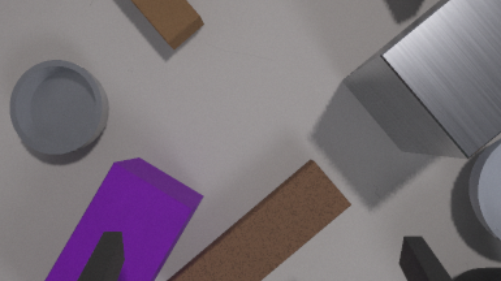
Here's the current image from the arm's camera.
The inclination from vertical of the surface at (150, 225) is 90 deg.
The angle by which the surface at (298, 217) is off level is 0 deg.
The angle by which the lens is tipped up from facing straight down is 1 deg.
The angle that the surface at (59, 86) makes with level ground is 0 deg.
